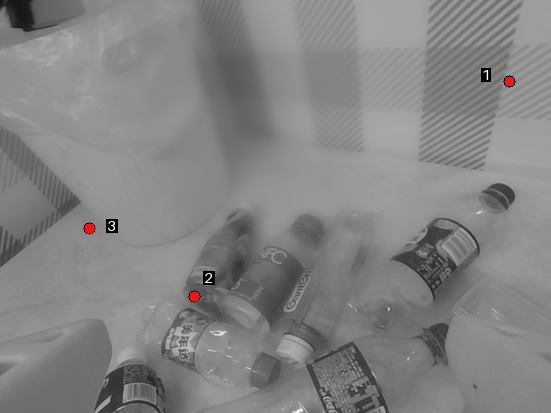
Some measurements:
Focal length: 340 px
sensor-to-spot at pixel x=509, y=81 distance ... 15.2 in
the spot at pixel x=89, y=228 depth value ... 23.0 in
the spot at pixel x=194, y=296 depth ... 15.0 in
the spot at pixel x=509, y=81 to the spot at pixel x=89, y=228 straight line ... 25.5 in
